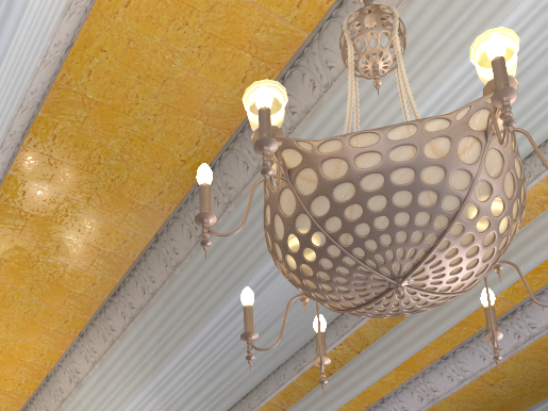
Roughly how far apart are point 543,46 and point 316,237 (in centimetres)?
191

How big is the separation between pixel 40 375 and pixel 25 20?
323 cm

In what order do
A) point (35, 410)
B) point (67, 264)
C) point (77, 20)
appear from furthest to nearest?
point (35, 410), point (67, 264), point (77, 20)

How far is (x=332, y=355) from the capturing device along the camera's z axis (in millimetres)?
4892

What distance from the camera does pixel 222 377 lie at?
18.1 ft

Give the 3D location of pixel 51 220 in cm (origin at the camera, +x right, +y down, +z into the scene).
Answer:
(-124, 7, 528)

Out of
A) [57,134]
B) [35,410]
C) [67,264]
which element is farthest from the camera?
[35,410]

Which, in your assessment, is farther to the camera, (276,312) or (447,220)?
(276,312)

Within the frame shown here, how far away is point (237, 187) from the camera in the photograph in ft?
16.1

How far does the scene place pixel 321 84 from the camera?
4.50 meters

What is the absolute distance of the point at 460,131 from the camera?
7.77 ft

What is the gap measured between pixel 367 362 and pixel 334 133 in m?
1.15

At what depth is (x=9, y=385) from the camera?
21.3 ft

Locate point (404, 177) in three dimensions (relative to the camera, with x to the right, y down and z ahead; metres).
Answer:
(0.31, -0.06, 2.34)

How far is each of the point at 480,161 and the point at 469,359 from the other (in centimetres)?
232

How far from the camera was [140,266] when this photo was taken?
5525mm

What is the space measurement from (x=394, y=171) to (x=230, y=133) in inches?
103

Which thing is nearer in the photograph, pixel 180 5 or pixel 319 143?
pixel 319 143

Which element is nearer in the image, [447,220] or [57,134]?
[447,220]

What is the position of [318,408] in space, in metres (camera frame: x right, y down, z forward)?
(0.26, 1.07, 5.02)

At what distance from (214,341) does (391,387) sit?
1132 mm

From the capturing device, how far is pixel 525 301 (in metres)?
4.26

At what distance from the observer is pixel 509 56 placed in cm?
245
